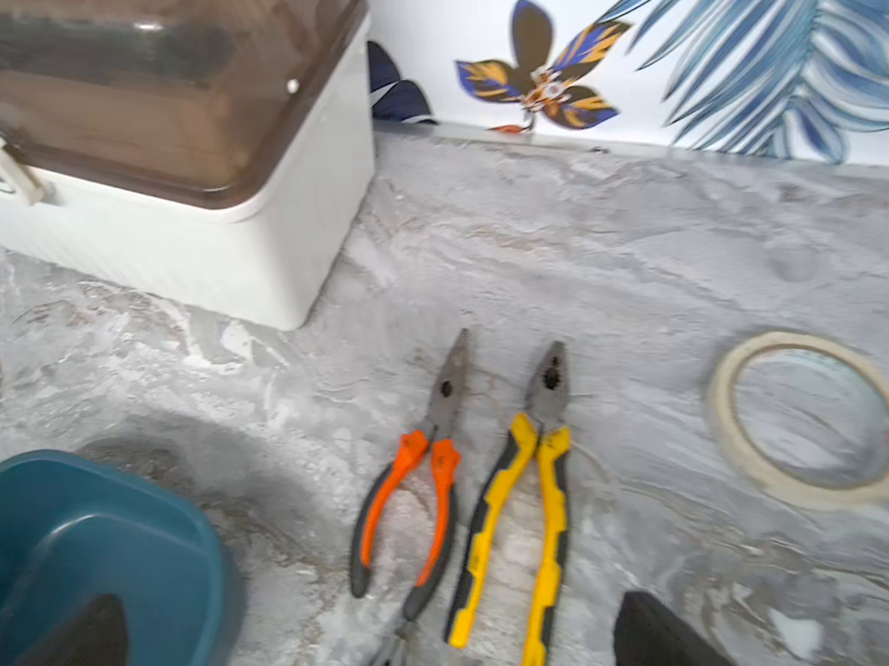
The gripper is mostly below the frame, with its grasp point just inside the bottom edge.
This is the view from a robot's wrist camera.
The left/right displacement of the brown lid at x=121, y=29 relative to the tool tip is 10.4 cm to the left.
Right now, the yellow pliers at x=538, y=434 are 22.8 cm from the gripper tips.
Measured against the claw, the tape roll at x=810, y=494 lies right.
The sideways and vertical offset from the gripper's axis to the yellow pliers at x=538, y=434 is 9.4 cm to the right and 9.6 cm down.
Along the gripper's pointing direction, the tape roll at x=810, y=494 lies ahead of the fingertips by 14.4 cm.
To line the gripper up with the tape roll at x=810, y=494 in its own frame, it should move 22.7 cm to the right and 10.1 cm down.
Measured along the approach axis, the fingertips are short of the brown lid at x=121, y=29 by 16.8 cm.
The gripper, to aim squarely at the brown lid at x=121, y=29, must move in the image up.
